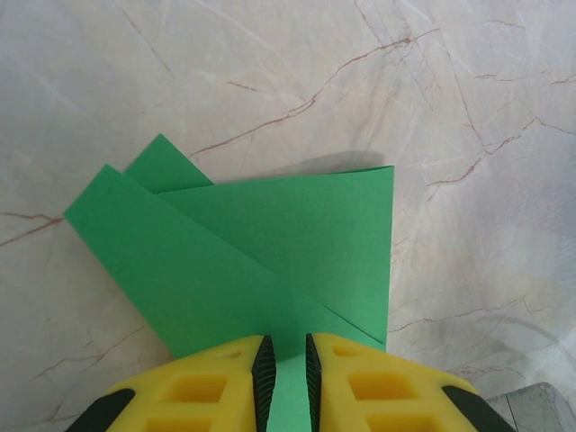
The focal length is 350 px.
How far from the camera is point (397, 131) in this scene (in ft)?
0.336

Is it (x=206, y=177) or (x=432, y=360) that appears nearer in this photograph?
(x=206, y=177)

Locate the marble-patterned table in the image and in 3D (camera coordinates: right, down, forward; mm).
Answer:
(450, 108), at (54, -35, 113)

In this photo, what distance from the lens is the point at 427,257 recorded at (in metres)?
0.123

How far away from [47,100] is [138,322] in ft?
0.149

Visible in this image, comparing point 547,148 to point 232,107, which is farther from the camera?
point 547,148

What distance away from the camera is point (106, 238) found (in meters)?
0.066

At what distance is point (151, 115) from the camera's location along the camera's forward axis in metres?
0.067

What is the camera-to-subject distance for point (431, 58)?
104 mm

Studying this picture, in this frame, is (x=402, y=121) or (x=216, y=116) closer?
(x=216, y=116)

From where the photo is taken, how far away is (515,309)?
17.0 centimetres

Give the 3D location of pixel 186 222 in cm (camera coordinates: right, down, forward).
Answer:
(-2.0, 0.1, 7.4)

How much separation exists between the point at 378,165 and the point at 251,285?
1.95 inches

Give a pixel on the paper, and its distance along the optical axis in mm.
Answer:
[297, 244], 90 mm

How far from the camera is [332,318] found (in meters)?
0.102

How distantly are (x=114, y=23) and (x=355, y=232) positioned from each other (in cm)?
7.4

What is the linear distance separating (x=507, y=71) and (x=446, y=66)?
0.035m

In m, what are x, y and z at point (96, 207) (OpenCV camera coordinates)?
(-0.034, -0.002, 0.064)

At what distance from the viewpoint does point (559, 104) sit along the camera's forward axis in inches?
5.94
